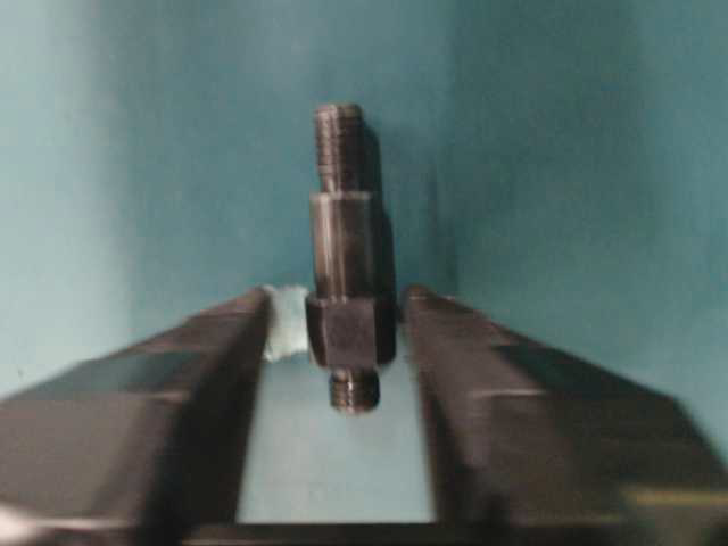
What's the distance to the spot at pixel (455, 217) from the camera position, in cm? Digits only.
16.7
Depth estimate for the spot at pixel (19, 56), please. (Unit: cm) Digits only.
15.5
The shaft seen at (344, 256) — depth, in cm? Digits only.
16.8
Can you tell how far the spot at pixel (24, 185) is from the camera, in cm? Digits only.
16.1
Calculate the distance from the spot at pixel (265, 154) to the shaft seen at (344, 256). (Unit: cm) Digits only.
2.9
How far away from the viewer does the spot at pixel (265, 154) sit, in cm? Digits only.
16.2
